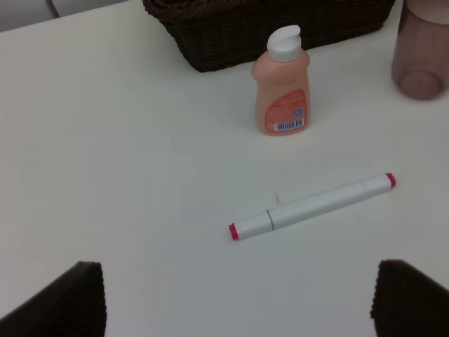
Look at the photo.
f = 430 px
The marker near (x=312, y=206) to the worktop near (x=104, y=175), how far? [inches] Round it.
8
Length of the marker (longest side)? [inches] Round it.
6
What's the distance to the worktop from the camera position? [inches] Round it.
17
